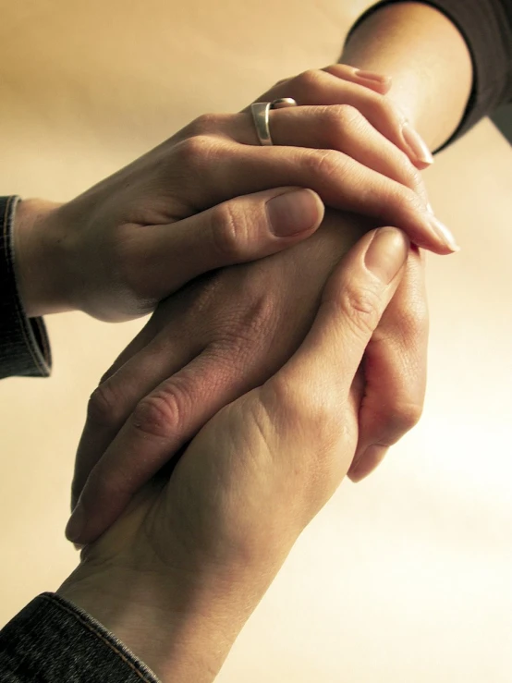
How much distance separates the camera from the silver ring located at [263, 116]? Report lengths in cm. 33 cm.
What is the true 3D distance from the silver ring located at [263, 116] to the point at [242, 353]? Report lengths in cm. 9 cm.
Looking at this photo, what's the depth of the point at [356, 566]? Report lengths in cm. 41 cm.
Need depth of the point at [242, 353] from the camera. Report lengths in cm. 31 cm.
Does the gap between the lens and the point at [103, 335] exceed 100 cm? No.
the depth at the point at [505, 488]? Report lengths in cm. 45 cm.
